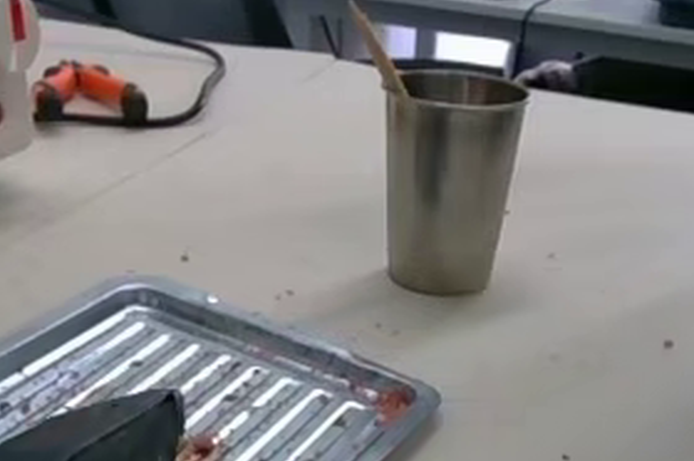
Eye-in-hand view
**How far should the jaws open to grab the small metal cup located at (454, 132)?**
~53mm

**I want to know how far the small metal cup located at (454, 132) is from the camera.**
~400mm

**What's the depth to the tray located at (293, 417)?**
~325mm

